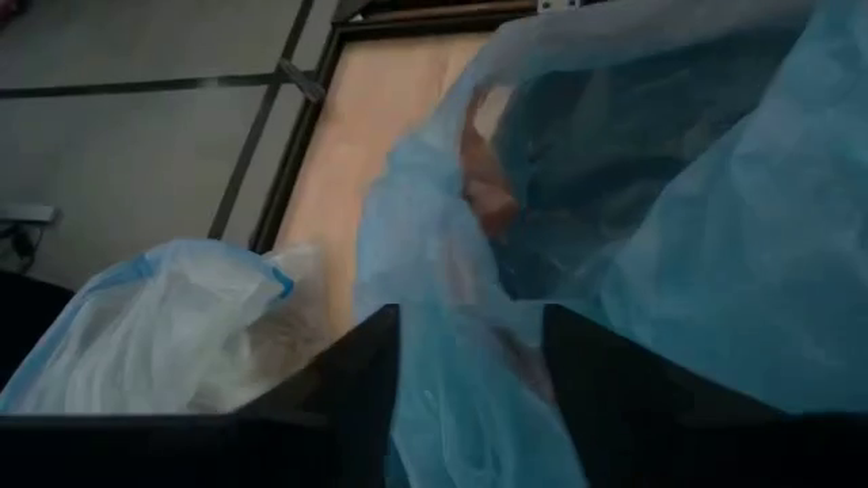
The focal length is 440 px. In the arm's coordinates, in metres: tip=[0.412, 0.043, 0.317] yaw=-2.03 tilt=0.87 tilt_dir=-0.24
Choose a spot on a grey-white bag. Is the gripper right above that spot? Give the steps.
Grey-white bag: at (164, 326)
Going straight down, the gripper lands at: (539, 435)
Offset right in the image ~ -0.292 m
Offset up in the image ~ 0.080 m
Image right, in the arm's axes = (cos(yaw), sin(yaw)) = (cos(-2.03), sin(-2.03)) = (-0.443, -0.896)
Image up, in the arm's axes = (-sin(yaw), cos(yaw)) = (0.896, -0.443)
Move = offset right * image right + offset up * image up = -0.292 * (-0.443, -0.896) + 0.080 * (0.896, -0.443) = (0.201, 0.226) m
Goal = tip + move = (0.412, 0.043) + (0.201, 0.226) = (0.613, 0.269) m
Distance to move = sqrt(0.201**2 + 0.226**2) = 0.302 m
Lined up (within 0.02 m)? 0.302 >= 0.02, so no
